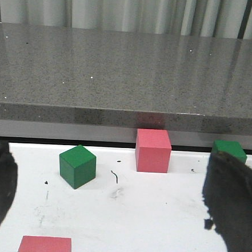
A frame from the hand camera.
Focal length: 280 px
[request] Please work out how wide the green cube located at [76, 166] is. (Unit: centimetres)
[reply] Around 7.6 centimetres.
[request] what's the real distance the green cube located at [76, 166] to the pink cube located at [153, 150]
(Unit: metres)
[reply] Around 0.146 metres.
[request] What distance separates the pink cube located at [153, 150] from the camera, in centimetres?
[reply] Around 52.3 centimetres.
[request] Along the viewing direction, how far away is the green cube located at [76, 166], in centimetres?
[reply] Around 47.9 centimetres.
